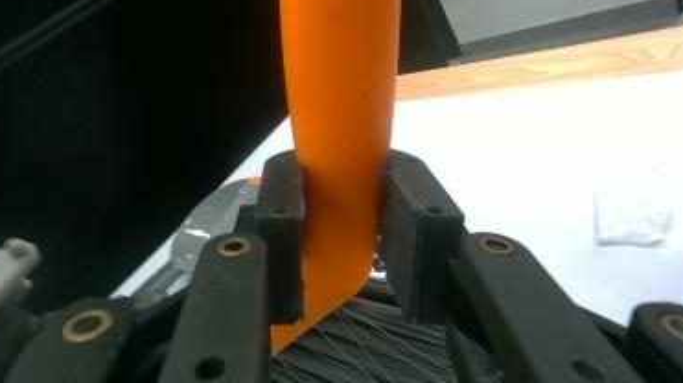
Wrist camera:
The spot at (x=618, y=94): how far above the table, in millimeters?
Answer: 0
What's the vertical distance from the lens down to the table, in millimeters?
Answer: 213
